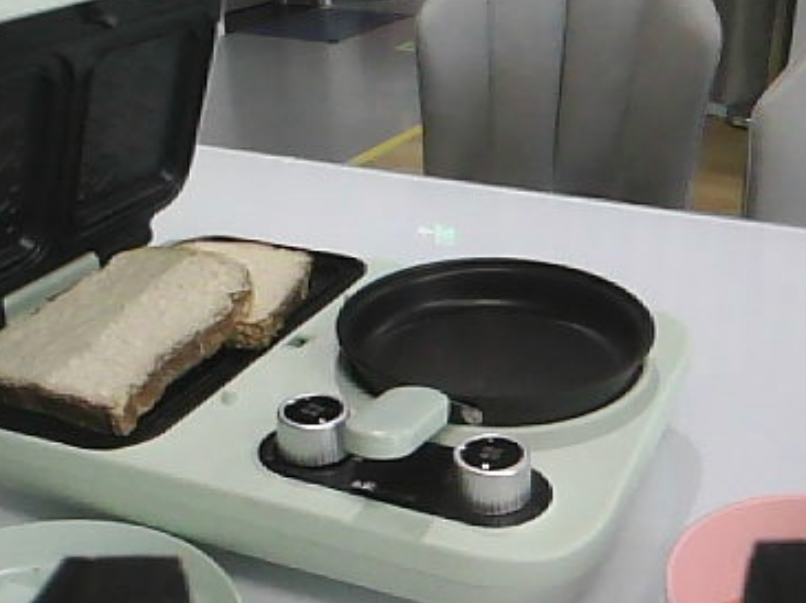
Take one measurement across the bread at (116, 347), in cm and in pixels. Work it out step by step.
Actual size ≈ 13.3 cm
Edge pixels: (23, 406), (243, 268)
Apparent size = √((243 − 23)² + (406 − 268)²) = 260 px
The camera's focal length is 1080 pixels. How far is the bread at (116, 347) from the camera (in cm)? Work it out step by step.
Depth = focal length × actual size / apparent size = 1080 × 13.3 / 260 = 55.2 cm
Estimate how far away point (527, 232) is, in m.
0.896
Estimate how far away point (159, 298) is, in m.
0.565
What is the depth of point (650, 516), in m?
0.537
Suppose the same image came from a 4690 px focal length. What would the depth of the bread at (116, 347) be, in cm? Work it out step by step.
Depth = focal length × actual size / apparent size = 4690 × 13.3 / 260 = 239.9 cm
